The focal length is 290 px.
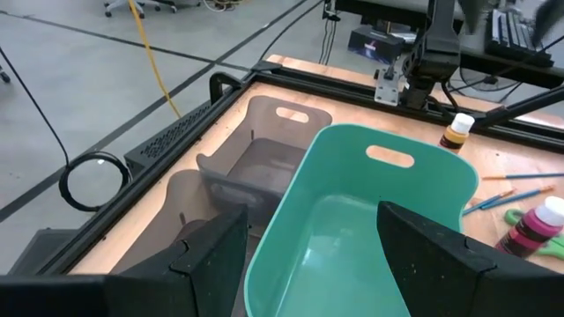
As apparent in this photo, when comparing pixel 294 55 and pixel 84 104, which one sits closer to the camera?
pixel 84 104

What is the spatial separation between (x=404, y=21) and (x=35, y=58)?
9.953 feet

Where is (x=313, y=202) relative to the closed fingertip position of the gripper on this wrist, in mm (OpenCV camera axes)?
(30, 37, 284)

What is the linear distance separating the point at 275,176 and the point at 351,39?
10.449 ft

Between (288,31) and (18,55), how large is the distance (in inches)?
106.05

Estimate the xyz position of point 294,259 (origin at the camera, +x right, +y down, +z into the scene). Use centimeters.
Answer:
(1.2, 11.6, 33.8)

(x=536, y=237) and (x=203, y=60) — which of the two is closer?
(x=536, y=237)

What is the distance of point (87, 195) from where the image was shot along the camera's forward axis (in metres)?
1.400

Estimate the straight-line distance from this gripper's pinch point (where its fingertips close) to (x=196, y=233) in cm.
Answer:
4.6

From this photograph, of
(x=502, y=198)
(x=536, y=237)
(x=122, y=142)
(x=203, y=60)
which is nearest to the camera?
(x=536, y=237)

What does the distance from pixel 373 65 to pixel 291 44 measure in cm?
93.8

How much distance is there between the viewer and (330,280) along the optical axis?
1.068ft

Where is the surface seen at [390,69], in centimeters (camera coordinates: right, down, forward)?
(26.3, -22.9, 70.2)

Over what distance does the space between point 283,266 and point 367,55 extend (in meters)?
3.253

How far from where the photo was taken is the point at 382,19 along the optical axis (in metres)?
0.884

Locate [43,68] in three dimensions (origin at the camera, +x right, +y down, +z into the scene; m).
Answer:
(-2.011, -0.780, 2.356)

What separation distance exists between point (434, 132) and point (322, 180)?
336mm

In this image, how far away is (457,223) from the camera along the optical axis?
1.022 feet

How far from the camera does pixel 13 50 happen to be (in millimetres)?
2536

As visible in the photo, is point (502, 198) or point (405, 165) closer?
point (405, 165)

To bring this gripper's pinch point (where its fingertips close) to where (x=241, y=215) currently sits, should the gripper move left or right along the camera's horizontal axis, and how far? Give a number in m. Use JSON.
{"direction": "left", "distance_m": 0.024}

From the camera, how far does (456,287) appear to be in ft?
0.209

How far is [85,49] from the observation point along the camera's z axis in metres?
2.678

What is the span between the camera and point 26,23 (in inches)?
119.06

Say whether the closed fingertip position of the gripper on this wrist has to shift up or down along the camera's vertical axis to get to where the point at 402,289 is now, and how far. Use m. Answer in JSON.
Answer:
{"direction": "down", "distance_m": 0.021}

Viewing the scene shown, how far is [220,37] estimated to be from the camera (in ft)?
10.482

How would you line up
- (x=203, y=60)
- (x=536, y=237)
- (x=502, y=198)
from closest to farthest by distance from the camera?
(x=536, y=237) → (x=502, y=198) → (x=203, y=60)
